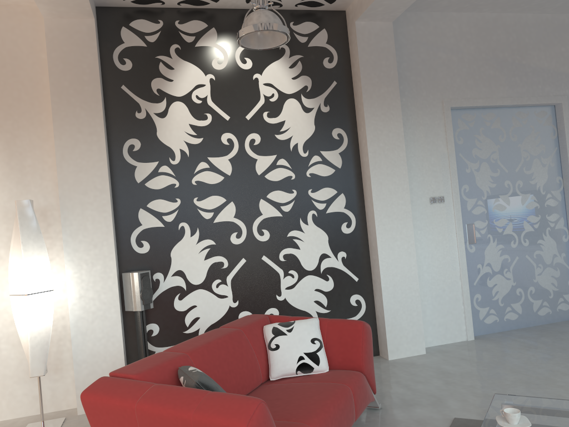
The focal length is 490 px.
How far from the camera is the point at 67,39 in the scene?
415 cm

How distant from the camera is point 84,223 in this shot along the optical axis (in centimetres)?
412

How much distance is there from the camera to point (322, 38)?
16.2 feet

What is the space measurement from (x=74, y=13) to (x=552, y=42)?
16.6ft

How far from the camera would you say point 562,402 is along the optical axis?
2677mm

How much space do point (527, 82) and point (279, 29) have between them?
138 inches

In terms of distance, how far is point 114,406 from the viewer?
223cm

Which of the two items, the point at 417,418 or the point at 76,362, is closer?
the point at 417,418

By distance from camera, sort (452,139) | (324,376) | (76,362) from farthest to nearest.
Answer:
(452,139) → (76,362) → (324,376)

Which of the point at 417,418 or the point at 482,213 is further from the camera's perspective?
the point at 482,213

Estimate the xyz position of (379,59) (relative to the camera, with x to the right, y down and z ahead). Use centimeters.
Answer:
(93, -152, 486)

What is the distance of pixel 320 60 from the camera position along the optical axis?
4921mm

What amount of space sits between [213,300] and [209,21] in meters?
2.62

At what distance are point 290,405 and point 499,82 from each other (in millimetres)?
4354

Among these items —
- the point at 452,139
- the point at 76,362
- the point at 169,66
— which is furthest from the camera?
the point at 452,139

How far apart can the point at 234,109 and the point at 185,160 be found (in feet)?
2.21

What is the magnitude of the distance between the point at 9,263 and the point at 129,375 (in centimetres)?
201

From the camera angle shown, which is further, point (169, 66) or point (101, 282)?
point (169, 66)

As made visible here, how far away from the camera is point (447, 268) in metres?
5.16

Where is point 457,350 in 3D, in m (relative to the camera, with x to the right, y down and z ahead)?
(1.70, 1.35, 4.85)

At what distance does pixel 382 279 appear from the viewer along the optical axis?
4763mm

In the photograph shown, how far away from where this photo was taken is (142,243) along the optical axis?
4.42 m

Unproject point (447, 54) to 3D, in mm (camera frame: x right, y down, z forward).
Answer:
(1741, -1699, 5278)
